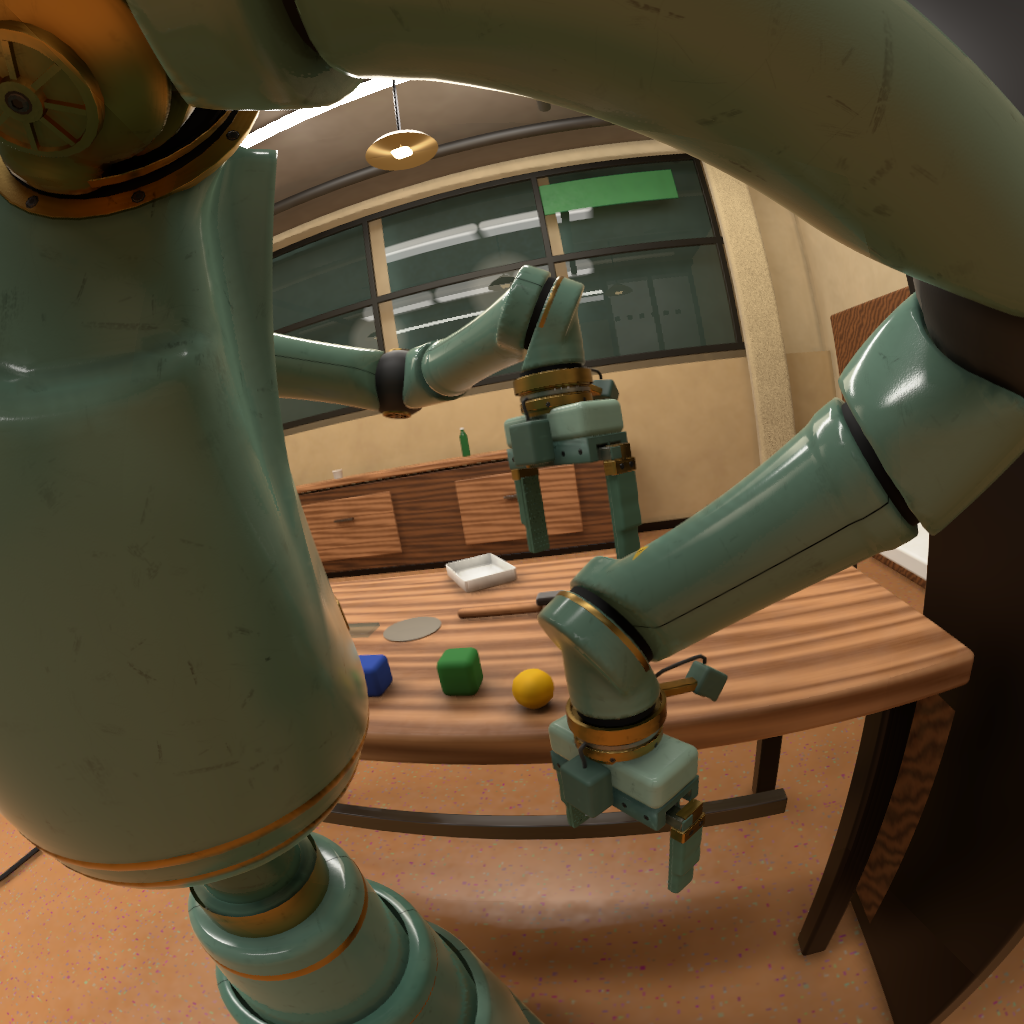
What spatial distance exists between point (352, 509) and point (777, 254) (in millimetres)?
4663

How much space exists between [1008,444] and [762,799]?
1.064 meters

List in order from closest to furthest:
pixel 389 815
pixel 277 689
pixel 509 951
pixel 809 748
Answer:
pixel 277 689
pixel 509 951
pixel 389 815
pixel 809 748

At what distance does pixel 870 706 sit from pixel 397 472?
13.240 ft

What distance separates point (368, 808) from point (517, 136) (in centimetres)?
444.9

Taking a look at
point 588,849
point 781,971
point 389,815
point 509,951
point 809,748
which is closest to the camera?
point 781,971

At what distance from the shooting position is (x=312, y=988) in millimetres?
243

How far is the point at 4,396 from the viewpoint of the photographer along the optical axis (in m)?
0.092

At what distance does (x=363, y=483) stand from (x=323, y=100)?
4.440 meters

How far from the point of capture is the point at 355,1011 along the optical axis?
25.7 cm

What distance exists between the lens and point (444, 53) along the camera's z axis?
0.072m

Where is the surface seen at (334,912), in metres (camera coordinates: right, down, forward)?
(-0.142, 0.320, 0.288)

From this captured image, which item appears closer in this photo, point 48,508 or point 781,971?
point 48,508

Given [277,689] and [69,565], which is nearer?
[69,565]

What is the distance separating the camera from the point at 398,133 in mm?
2155

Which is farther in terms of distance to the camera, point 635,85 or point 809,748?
point 809,748

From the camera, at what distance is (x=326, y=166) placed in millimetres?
3453

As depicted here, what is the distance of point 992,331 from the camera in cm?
9.0

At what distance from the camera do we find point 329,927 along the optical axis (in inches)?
10.76

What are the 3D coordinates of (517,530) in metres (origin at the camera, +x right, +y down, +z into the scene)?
(0.046, 0.153, 4.105)

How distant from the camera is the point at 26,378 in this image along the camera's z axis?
10.1 cm

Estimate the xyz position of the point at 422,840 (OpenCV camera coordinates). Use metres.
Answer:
(-0.265, 0.972, 1.229)

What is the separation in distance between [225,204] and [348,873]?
1.585 ft
